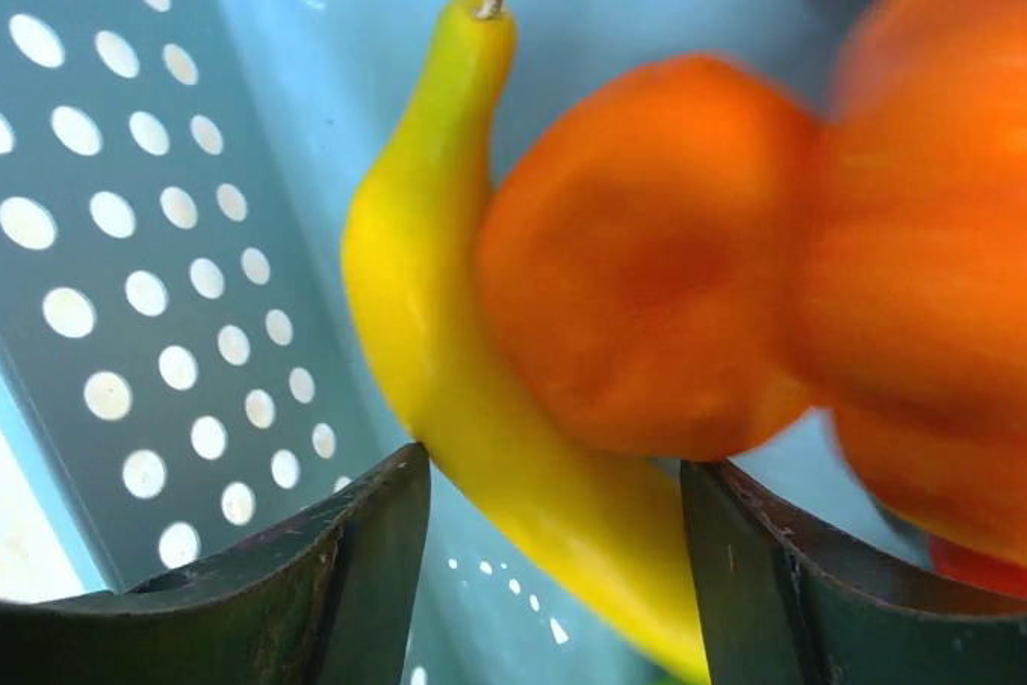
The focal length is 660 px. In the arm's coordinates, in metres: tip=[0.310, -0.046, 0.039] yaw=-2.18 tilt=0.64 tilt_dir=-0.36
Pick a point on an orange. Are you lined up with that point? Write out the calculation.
Orange: pixel (643, 257)
Where the gripper would land, going straight down: (556, 457)
Error right in the picture ~ 0.020 m
Error up in the picture ~ 0.048 m
Picture right, in the arm's axes = (cos(yaw), sin(yaw)) = (cos(-2.18), sin(-2.18)) = (-0.572, -0.820)
Picture up, in the arm's axes = (-sin(yaw), cos(yaw)) = (0.820, -0.572)
Move = error right * picture right + error up * picture up = 0.020 * (-0.572, -0.820) + 0.048 * (0.820, -0.572) = (0.028, -0.044) m
Target = tip + move = (0.310, -0.046) + (0.028, -0.044) = (0.338, -0.090) m
Length of the move = sqrt(0.028**2 + (-0.044)**2) = 0.052 m
Lined up (within 0.02 m)? 0.052 >= 0.02, so no
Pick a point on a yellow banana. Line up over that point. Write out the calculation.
Yellow banana: pixel (446, 303)
Where the gripper would land, going straight down: (556, 457)
Error right in the picture ~ -0.019 m
Error up in the picture ~ 0.036 m
Picture right, in the arm's axes = (cos(yaw), sin(yaw)) = (cos(-2.18), sin(-2.18)) = (-0.572, -0.820)
Picture up, in the arm's axes = (-sin(yaw), cos(yaw)) = (0.820, -0.572)
Move = error right * picture right + error up * picture up = -0.019 * (-0.572, -0.820) + 0.036 * (0.820, -0.572) = (0.040, -0.005) m
Target = tip + move = (0.310, -0.046) + (0.040, -0.005) = (0.350, -0.051) m
Length of the move = sqrt(0.040**2 + (-0.005)**2) = 0.040 m
Lined up already (within 0.02 m)? 0.040 >= 0.02, so no
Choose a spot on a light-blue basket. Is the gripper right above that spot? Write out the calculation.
Light-blue basket: pixel (114, 227)
Where the gripper would land, going straight down: (556, 457)
Error right in the picture ~ -0.076 m
Error up in the picture ~ 0.052 m
Picture right, in the arm's axes = (cos(yaw), sin(yaw)) = (cos(-2.18), sin(-2.18)) = (-0.572, -0.820)
Picture up, in the arm's axes = (-sin(yaw), cos(yaw)) = (0.820, -0.572)
Move = error right * picture right + error up * picture up = -0.076 * (-0.572, -0.820) + 0.052 * (0.820, -0.572) = (0.086, 0.033) m
Target = tip + move = (0.310, -0.046) + (0.086, 0.033) = (0.396, -0.013) m
Length of the move = sqrt(0.086**2 + 0.033**2) = 0.092 m
Lined up (within 0.02 m)? 0.092 >= 0.02, so no
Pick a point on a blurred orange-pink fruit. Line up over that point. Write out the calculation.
Blurred orange-pink fruit: pixel (1021, 272)
Where the gripper would land, going straight down: (556, 457)
Error right in the picture ~ 0.057 m
Error up in the picture ~ 0.051 m
Picture right, in the arm's axes = (cos(yaw), sin(yaw)) = (cos(-2.18), sin(-2.18)) = (-0.572, -0.820)
Picture up, in the arm's axes = (-sin(yaw), cos(yaw)) = (0.820, -0.572)
Move = error right * picture right + error up * picture up = 0.057 * (-0.572, -0.820) + 0.051 * (0.820, -0.572) = (0.009, -0.076) m
Target = tip + move = (0.310, -0.046) + (0.009, -0.076) = (0.319, -0.122) m
Length of the move = sqrt(0.009**2 + (-0.076)**2) = 0.077 m
Lined up already (within 0.02 m)? 0.077 >= 0.02, so no
